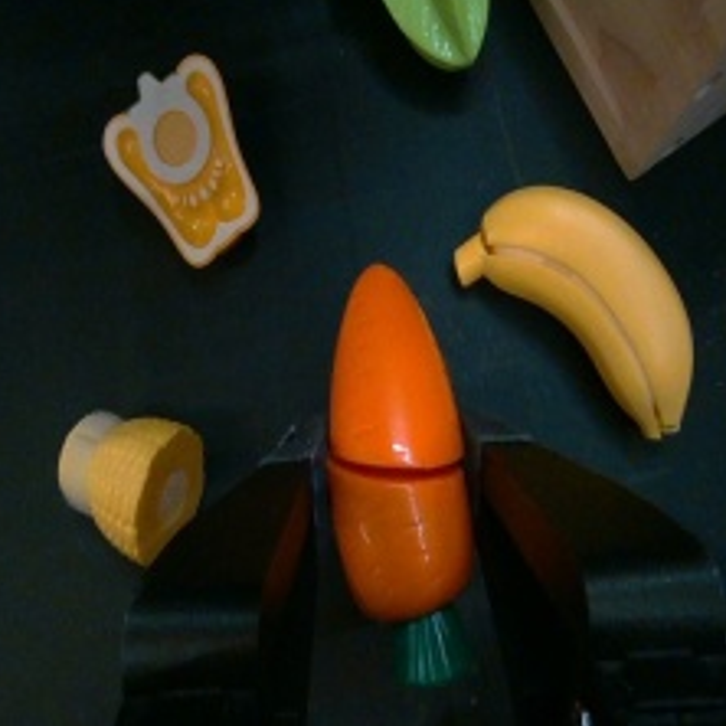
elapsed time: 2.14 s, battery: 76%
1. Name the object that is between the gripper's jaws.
The toy carrot.
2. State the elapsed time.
The elapsed time is 2.14 s.
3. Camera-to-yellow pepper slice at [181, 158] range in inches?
7.4 inches.
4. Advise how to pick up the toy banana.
Grip gently across its middle.
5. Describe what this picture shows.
Toy foods, including a carrot, a banana, a halved pepper and a piece of corn, lie on a dark surface, with the carrot between the black jaws of a gripper.
